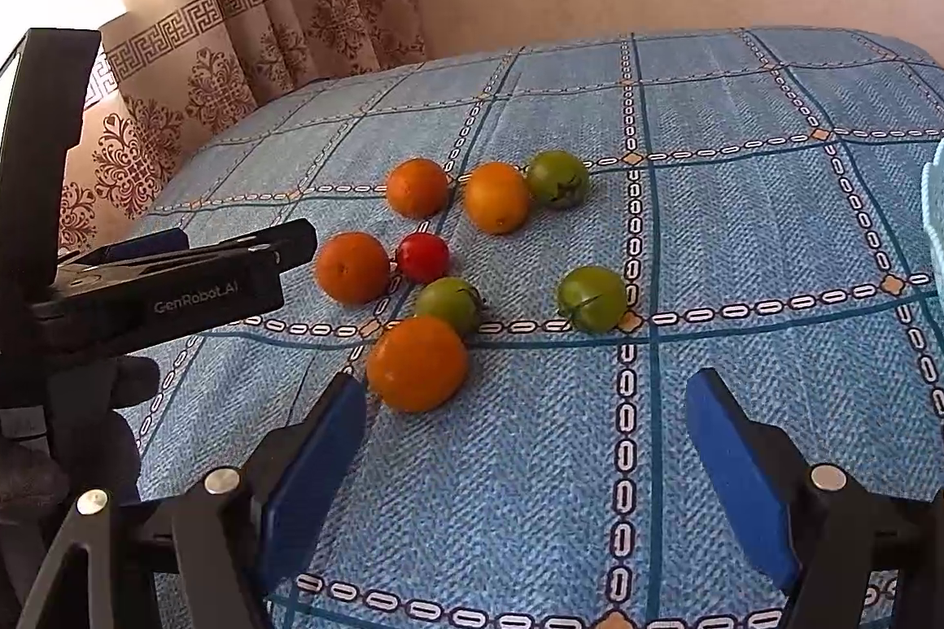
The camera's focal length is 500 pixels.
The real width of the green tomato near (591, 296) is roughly 2.8 centimeters.
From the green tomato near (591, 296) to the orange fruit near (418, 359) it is 7.2 centimeters.
